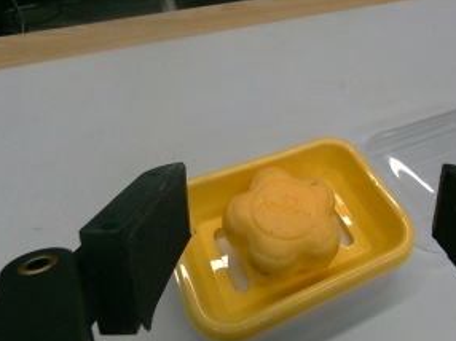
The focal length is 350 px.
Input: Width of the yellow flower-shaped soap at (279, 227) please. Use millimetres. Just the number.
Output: 60
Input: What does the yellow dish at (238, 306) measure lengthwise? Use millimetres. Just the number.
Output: 128
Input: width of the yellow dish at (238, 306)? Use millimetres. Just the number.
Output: 89
